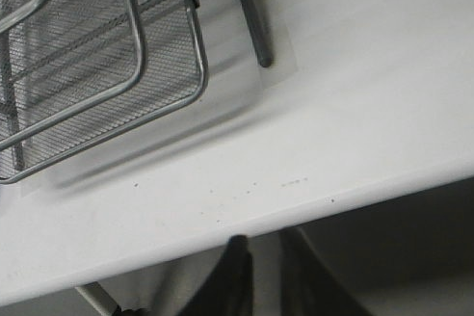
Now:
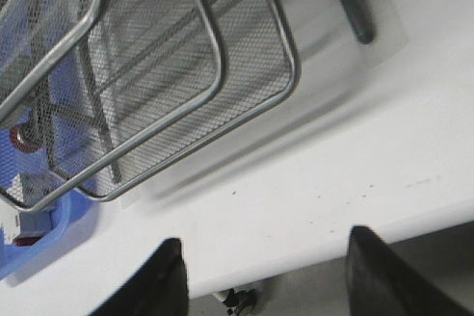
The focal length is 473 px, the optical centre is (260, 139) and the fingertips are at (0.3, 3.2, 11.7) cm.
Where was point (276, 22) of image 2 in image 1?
[193, 37]
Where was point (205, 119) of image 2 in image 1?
[117, 114]
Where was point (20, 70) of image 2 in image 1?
out of view
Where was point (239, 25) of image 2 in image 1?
[160, 35]
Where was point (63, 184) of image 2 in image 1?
out of view
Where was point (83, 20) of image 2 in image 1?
[27, 4]
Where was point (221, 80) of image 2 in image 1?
[139, 75]
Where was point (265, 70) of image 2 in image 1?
[176, 80]
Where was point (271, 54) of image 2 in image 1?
[184, 64]
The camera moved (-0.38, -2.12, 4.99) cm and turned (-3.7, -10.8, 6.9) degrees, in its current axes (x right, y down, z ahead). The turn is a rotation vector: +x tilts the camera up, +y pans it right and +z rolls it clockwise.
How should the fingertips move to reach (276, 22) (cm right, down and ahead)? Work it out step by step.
Match in image 1: (193, 37)
Lens distortion: small
With the camera's turn undone = (193, 37) rotated by (3.7, 10.8, -6.9) degrees = (268, 9)
Shift in y = 9 − 22 = -13 px
Pixels from centre = 9 − 139 = -130 px
Depth = (focal length × move down − pixels from centre × move ahead) / shift = (473 × (-2.12) − (-130) × 4.99) / (-13) = (-1002.76 − (-648.7)) / (-13) = -354.06 / (-13) = 27.2 cm
Right of the camera = (x − centre x) × depth / focal length = (276 − 260) × 27.2 / 473 = 0.9 cm
Down from the camera = (y − centre y) × depth / focal length = (22 − 139) × 27.2 / 473 = -6.7 cm
From the fingertips = (right, down, depth) − fingertips = (0.9, -6.7, 27.2) − (0.3, 3.2, 11.7) = (0.6, -9.9, 15.5) cm
Would closing now pinch that exact spot? no
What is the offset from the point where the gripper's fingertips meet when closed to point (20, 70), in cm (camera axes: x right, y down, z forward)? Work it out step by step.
Match in image 1: out of view, so can't triangulate
Depth ≈ 24.6 cm
Right of the camera ≈ -12.3 cm
Down from the camera ≈ -3.5 cm
From the fingertips = (right, down, depth) − fingertips = (-12.3, -3.5, 24.6) − (0.3, 3.2, 11.7) = (-12.6, -6.7, 12.9) cm
Would closing now pinch that exact spot? no
